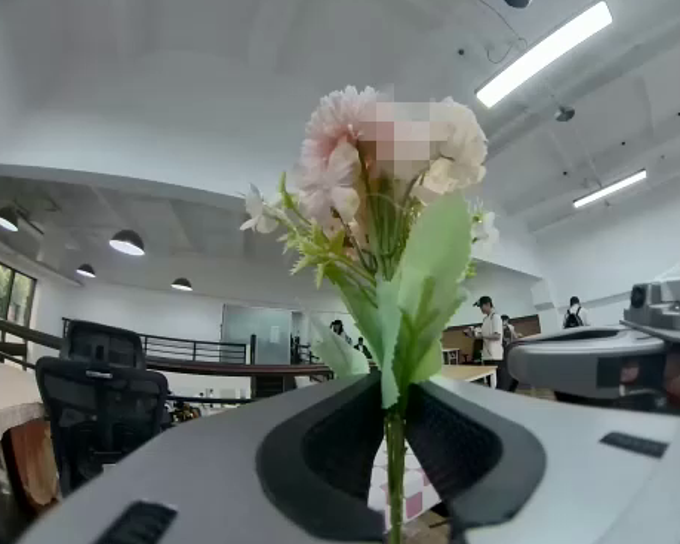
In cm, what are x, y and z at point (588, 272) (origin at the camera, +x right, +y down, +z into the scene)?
(509.0, 4.5, 289.8)

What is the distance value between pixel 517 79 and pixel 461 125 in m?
2.06

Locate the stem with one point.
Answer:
(394, 479)

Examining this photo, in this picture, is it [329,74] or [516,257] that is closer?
[329,74]

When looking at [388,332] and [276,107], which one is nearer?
[388,332]

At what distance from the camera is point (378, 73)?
6.196ft

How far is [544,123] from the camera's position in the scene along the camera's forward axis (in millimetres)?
1829

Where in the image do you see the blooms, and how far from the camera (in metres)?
(382,153), 0.103 metres

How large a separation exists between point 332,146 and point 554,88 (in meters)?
3.40

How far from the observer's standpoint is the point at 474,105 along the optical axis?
1.96 m

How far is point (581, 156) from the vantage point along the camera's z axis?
2.00 metres

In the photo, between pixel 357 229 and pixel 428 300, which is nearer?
pixel 428 300

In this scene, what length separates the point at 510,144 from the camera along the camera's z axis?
2212 mm

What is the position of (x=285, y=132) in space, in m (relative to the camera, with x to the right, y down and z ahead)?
(-0.472, -1.096, 1.624)

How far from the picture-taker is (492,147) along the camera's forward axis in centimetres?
238.6

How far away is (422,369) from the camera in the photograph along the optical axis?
3.60 inches

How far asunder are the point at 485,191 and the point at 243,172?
12.353 feet

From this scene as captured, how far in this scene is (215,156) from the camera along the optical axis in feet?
4.41

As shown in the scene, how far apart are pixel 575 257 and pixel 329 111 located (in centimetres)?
581.7
